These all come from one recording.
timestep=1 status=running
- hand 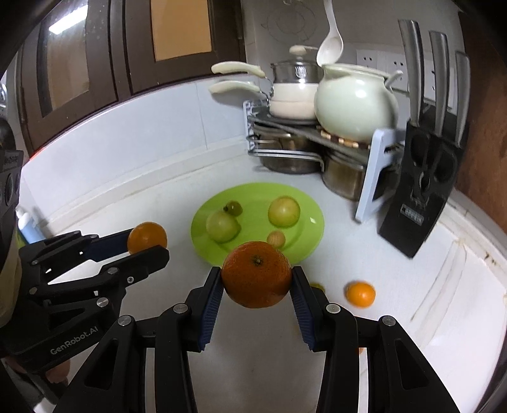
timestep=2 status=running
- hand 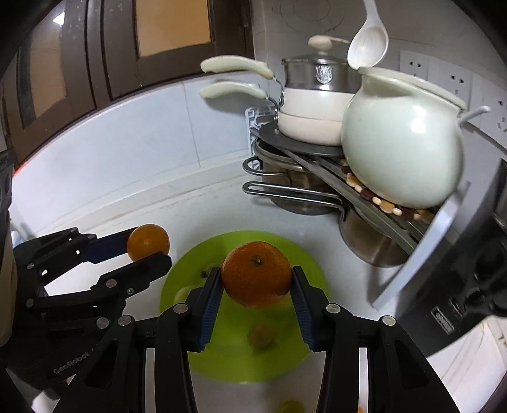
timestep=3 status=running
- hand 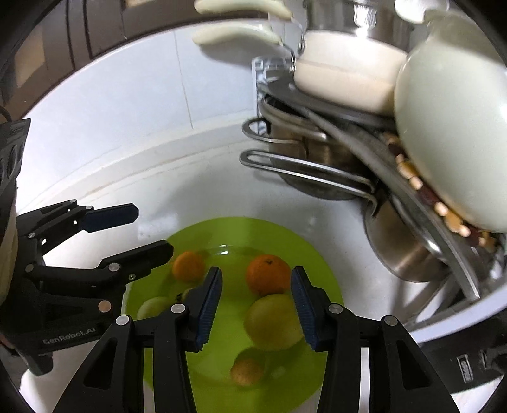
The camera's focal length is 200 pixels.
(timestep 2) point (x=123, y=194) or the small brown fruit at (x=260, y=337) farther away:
Point (x=123, y=194)
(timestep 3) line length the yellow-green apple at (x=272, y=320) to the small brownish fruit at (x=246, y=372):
0.05 metres
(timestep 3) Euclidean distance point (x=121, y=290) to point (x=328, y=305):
0.11 metres
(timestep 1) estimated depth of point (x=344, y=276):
0.25 metres
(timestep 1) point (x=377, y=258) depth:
0.26 metres
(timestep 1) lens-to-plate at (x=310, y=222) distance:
0.31 metres
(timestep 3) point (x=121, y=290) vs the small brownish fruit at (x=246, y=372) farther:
The small brownish fruit at (x=246, y=372)
